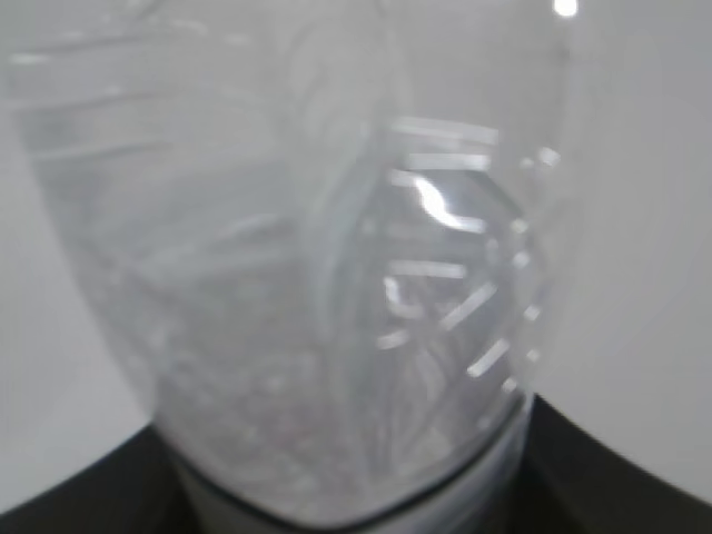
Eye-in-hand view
Kindly provide the distance between pixel <91, 435> and pixel <607, 335>. I need it in centimeters.
27.0 cm
Kindly provide the distance between pixel <15, 388> and pixel <32, 344>. I need it in centimeters.
2.4 cm
Kindly provide the distance between pixel <663, 451> and pixel <603, 415>. I need it in centimeters.
2.9 cm
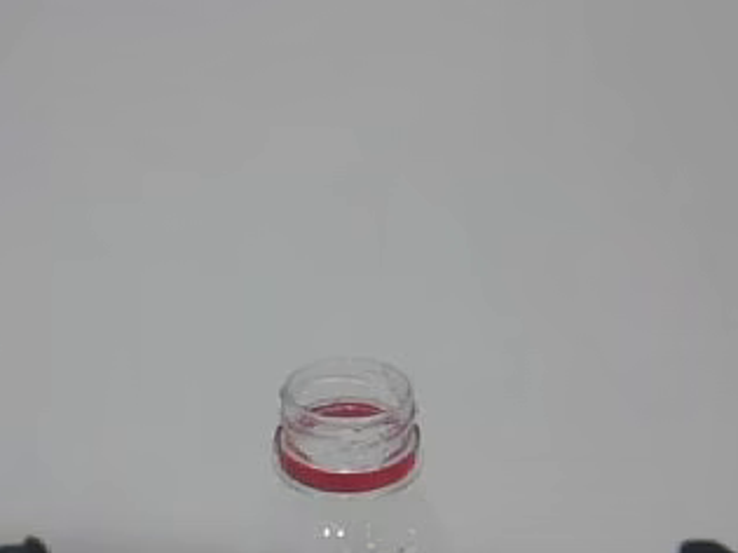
Kindly provide the distance between pixel <45, 439> and pixel <525, 130>. I need it in centimeters.
25.7 cm
Kindly provide the distance between pixel <493, 101> and pixel <476, 144>. I need it in centimeters.
1.7 cm
Kindly provide the distance between pixel <502, 504> and pixel <633, 458>. I need it in centimeters.
6.2 cm
